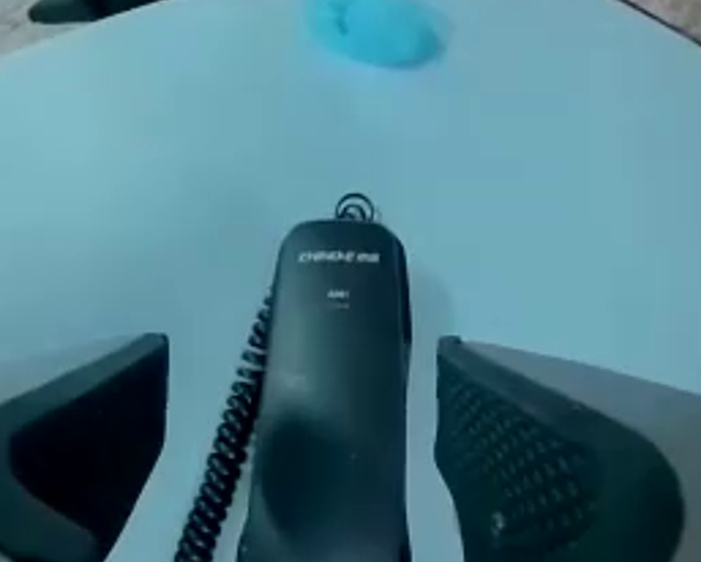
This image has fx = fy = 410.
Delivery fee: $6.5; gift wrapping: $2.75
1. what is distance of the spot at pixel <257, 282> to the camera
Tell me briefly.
From where the picture was taken, the spot at pixel <257, 282> is about 223 millimetres away.
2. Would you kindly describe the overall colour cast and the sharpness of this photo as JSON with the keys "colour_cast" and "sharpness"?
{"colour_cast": "blue-green", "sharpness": "soft"}
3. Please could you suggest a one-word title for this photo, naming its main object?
Telephone
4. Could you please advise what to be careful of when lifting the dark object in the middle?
Avoid snagging its coiled cord
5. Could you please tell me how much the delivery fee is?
$6.5
